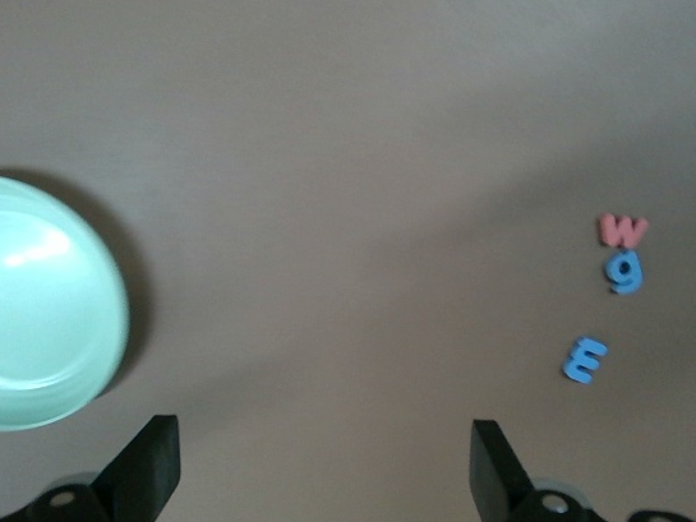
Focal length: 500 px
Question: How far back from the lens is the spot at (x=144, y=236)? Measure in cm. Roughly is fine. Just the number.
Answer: 38

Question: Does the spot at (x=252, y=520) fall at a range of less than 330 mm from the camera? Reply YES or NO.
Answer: NO

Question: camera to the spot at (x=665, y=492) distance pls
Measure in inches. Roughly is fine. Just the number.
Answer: 18

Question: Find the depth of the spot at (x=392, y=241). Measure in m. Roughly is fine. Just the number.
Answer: 0.39

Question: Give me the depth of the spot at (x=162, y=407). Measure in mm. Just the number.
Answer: 418

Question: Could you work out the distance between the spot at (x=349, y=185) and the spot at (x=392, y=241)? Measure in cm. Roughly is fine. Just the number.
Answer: 6

